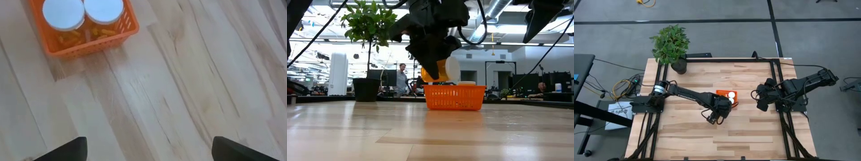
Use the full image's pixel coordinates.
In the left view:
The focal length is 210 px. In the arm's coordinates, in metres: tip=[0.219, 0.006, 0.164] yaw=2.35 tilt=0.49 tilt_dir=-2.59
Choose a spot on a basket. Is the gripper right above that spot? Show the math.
Basket: pixel (84, 35)
Where the gripper would land: (121, 138)
Gap right in the image: about -0.054 m
Gap up in the image: about 0.136 m
Image right, in the arm's axes = (cos(yaw), sin(yaw)) = (cos(2.35), sin(2.35)) = (-0.703, 0.711)
Image up, in the arm's axes = (-sin(yaw), cos(yaw)) = (-0.711, -0.703)
Move = gap right * image right + gap up * image up = -0.054 * (-0.703, 0.711) + 0.136 * (-0.711, -0.703) = (-0.059, -0.134) m
Goal = tip + move = (0.219, 0.006) + (-0.059, -0.134) = (0.160, -0.128) m
Length of the move = sqrt((-0.059)^2 + (-0.134)^2) = 0.146 m
Lined up (within 0.02 m)? 0.146 >= 0.02, so no
